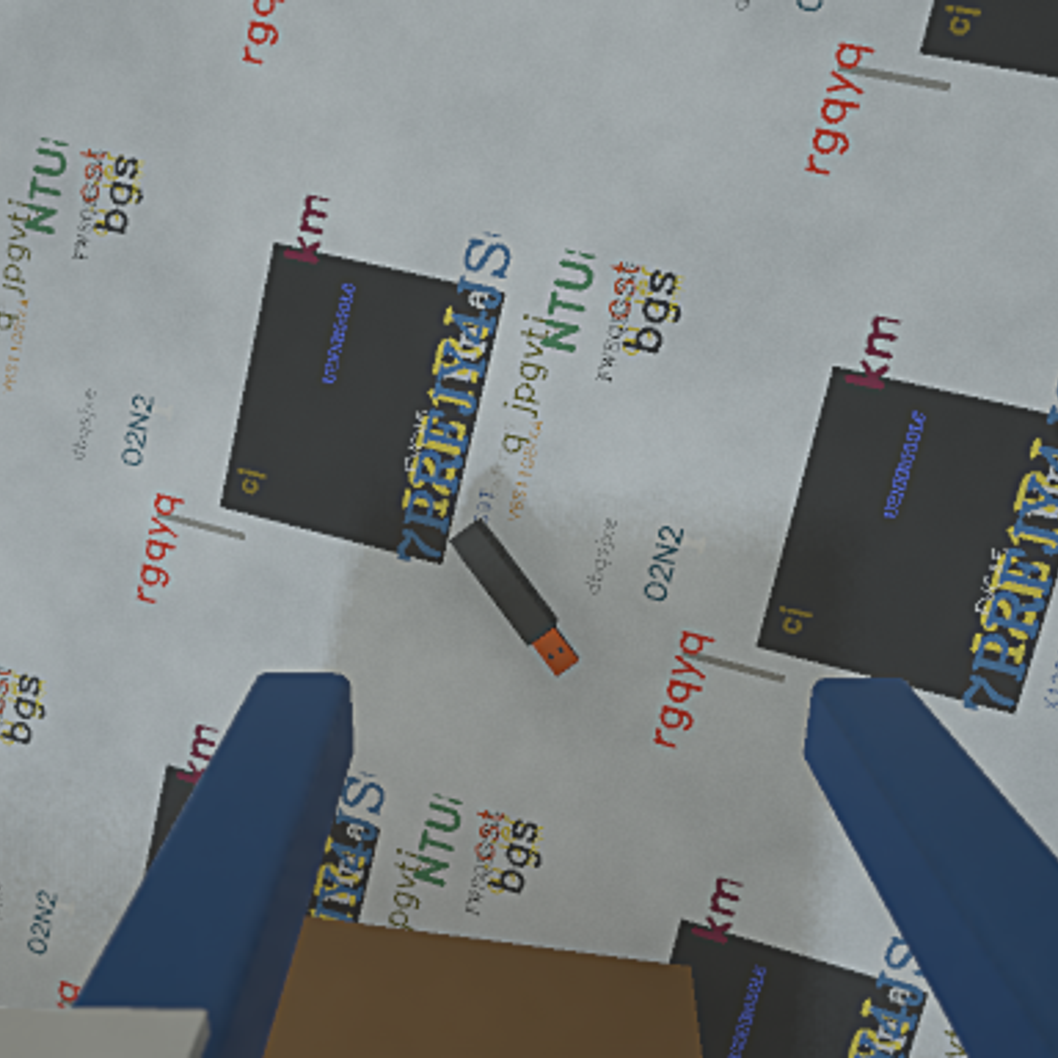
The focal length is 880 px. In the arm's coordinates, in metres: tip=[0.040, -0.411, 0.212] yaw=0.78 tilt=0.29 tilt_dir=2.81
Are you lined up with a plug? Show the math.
Plug: pixel (513, 593)
Going straight down, the gripper lands at: (604, 586)
Gap right in the picture ≈ -0.025 m
Gap up in the picture ≈ -0.001 m
Picture right, in the arm's axes = (cos(yaw), sin(yaw)) = (cos(0.78), sin(0.78)) = (0.711, 0.703)
Picture up, in the arm's axes = (-sin(yaw), cos(yaw)) = (-0.703, 0.711)
Move = gap right * picture right + gap up * picture up = -0.025 * (0.711, 0.703) + (-0.001) * (-0.703, 0.711) = (-0.017, -0.018) m
Target = tip + move = (0.040, -0.411) + (-0.017, -0.018) = (0.023, -0.429) m
Distance to move = sqrt((-0.017)^2 + (-0.018)^2) = 0.025 m
Lined up (within 0.02 m)? 0.025 >= 0.02, so no
